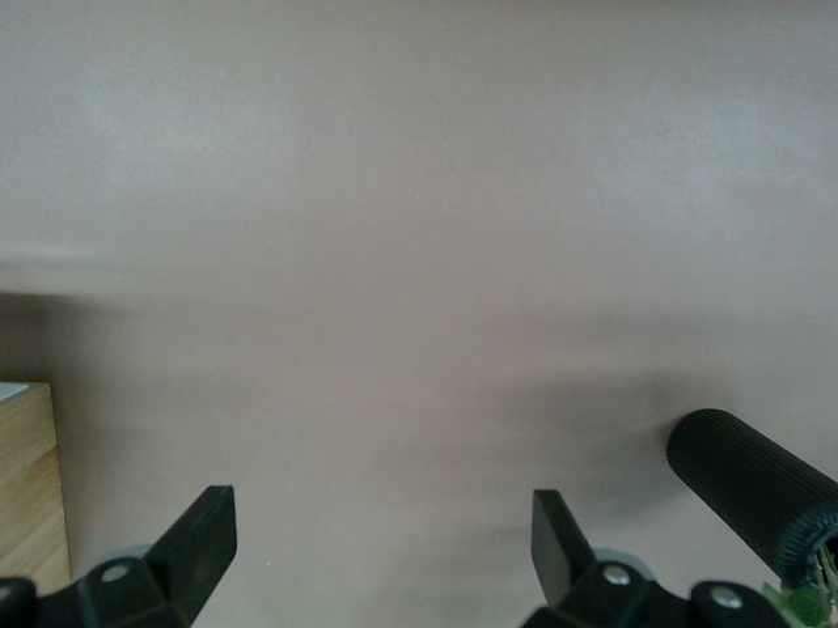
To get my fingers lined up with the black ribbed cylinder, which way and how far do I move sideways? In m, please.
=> right 0.316
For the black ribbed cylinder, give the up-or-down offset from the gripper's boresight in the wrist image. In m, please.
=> down 0.128
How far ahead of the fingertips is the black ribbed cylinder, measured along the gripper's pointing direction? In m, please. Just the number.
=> 0.250
